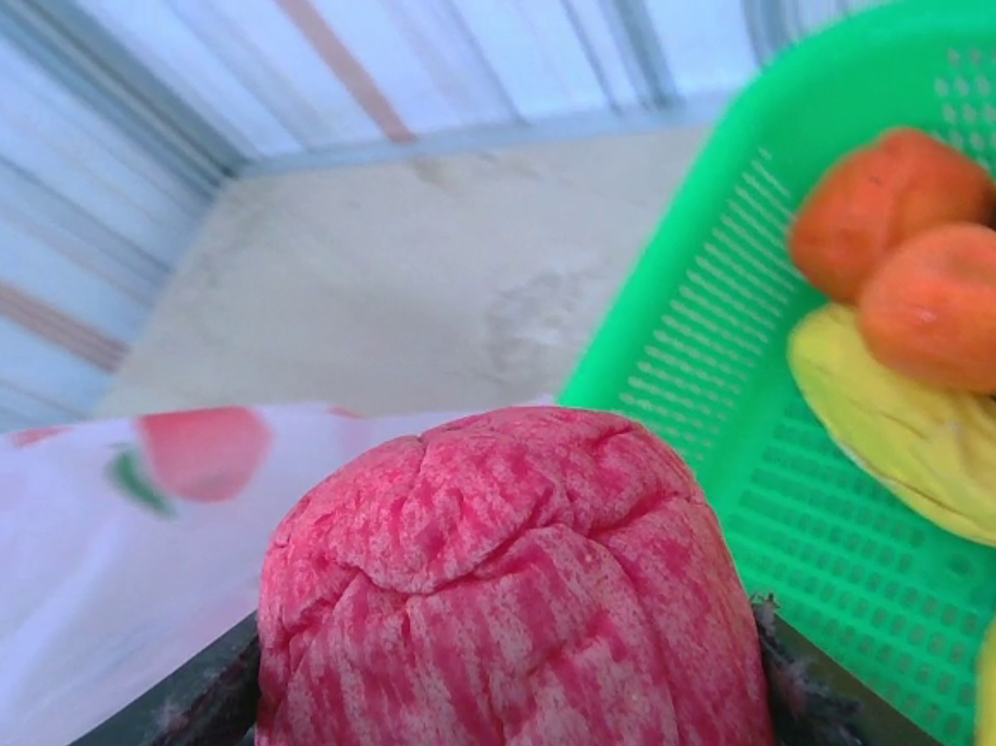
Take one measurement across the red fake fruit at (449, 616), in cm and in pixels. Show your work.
Real span ≈ 5.6 cm
Opposite edges: (259, 616), (753, 616)
Span in the image = 753 − 259 = 494 px
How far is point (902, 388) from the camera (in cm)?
24.5
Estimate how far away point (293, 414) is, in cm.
29.8
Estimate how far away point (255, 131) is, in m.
0.73
